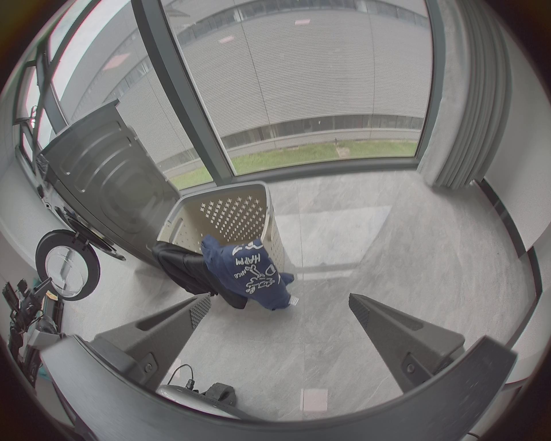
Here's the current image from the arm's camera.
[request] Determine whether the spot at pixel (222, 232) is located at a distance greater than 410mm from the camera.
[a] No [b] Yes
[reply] b
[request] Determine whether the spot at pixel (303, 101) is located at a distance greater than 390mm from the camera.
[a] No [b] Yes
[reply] b
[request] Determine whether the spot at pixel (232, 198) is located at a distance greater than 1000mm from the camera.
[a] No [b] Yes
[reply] a
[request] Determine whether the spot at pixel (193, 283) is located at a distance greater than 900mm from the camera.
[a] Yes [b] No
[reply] b
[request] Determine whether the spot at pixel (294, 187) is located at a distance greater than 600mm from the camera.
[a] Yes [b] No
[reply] a
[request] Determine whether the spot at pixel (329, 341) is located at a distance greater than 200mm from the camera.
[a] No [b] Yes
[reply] b
